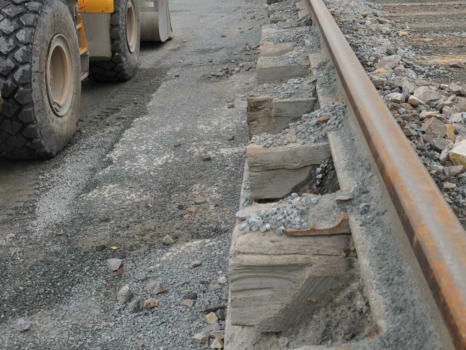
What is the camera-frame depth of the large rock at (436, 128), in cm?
334.4
